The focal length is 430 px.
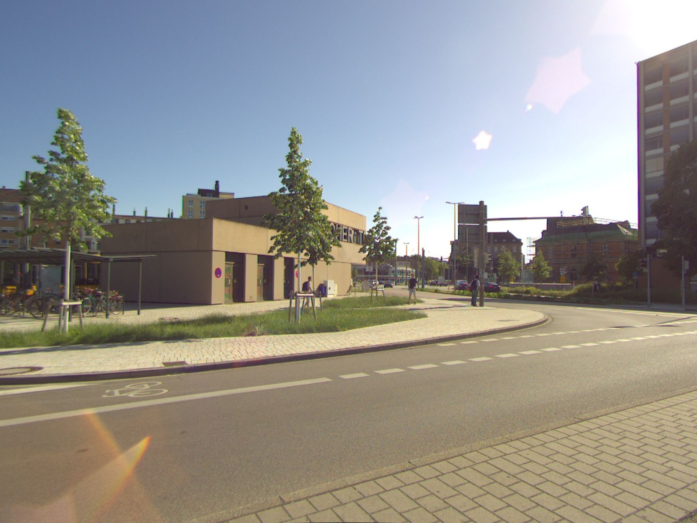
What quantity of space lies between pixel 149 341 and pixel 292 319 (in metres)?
3.88

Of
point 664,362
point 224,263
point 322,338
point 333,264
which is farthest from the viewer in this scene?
point 333,264

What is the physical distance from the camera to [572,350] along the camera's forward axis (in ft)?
28.2

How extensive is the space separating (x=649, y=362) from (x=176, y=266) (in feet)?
73.7

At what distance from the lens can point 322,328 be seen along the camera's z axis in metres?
12.1

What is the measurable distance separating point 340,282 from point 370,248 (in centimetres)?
1168

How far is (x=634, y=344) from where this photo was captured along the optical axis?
904 cm

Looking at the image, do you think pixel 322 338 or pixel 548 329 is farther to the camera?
pixel 548 329

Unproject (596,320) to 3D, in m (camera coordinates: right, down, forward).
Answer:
(8.55, 1.97, 14.80)

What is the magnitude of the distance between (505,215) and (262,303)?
15.7m

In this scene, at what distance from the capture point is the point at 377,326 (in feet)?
41.1

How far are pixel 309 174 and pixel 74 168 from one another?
6449mm

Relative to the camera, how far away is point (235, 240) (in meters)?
25.1

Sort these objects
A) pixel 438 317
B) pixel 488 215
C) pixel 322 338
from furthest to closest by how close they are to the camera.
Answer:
pixel 488 215 → pixel 438 317 → pixel 322 338

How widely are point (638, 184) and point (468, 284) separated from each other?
2582 inches

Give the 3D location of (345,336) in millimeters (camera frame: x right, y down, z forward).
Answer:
(-71, 1693, 10088)

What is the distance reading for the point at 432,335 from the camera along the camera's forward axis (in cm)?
1045

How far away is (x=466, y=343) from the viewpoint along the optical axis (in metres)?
9.64

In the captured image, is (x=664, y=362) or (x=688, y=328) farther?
(x=688, y=328)

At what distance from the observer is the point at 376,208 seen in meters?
26.8

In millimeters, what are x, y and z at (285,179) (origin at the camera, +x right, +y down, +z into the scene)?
(-1942, -2417, 13200)

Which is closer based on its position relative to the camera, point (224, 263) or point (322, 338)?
point (322, 338)

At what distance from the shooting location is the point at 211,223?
2326cm
